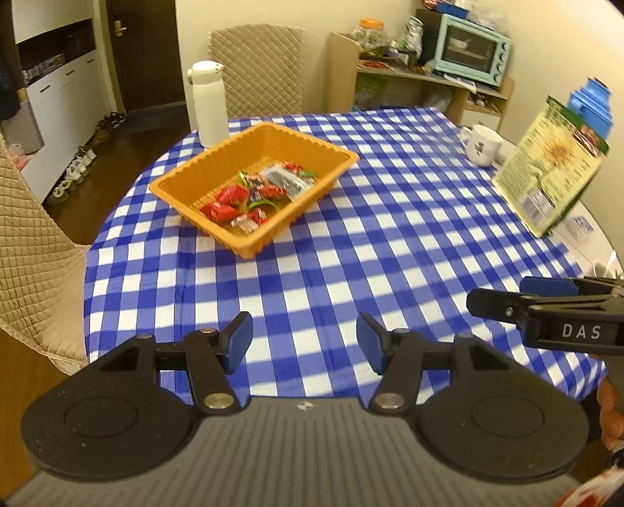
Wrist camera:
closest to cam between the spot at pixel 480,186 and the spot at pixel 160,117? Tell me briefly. The spot at pixel 480,186 is closer.
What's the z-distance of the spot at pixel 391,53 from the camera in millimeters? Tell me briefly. 1077 mm or so.
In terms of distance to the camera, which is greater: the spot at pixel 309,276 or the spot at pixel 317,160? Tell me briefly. The spot at pixel 317,160, it's more distant.
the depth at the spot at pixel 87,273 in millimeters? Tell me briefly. Estimated at 349 mm.
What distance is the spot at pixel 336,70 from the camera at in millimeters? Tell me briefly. It's 1165 mm away.
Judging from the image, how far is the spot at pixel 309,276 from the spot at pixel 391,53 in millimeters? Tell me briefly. The distance is about 1224 mm.
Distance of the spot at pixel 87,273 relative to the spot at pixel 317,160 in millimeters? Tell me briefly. It's about 429 mm.
